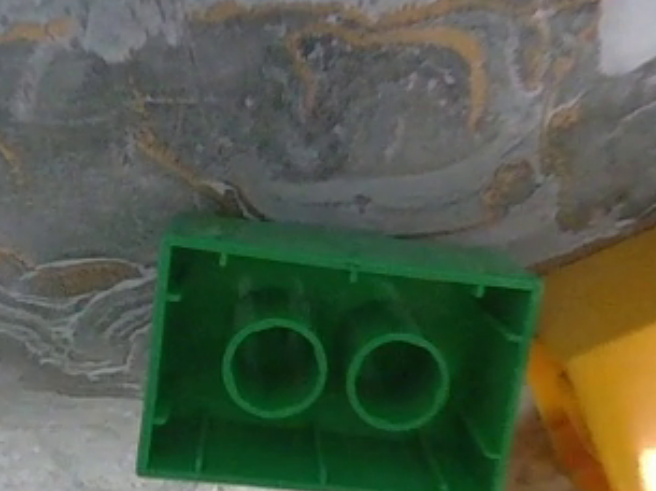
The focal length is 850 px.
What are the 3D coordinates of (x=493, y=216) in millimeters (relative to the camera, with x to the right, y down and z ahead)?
(25, -4, 128)

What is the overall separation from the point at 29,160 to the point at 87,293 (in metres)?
0.021

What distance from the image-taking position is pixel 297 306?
108 mm

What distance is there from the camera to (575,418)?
112 millimetres

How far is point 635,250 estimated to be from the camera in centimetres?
12.4

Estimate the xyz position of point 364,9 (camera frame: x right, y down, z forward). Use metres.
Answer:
(0.005, -0.034, 0.121)

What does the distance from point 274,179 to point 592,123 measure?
0.048 meters

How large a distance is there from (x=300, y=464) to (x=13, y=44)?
70mm

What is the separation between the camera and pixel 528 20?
0.123 meters

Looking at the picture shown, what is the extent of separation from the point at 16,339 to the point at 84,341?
10 mm

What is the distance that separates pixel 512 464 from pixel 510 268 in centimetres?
4.0

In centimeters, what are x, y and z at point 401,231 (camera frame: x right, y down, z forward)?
(1.1, -0.2, 12.8)

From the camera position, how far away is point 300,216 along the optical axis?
0.126 metres

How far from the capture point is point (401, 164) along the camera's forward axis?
125 millimetres

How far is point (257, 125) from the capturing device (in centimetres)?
12.3

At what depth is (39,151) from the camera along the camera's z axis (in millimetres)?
121

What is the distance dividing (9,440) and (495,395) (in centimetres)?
7.4

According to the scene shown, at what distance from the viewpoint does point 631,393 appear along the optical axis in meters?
0.101
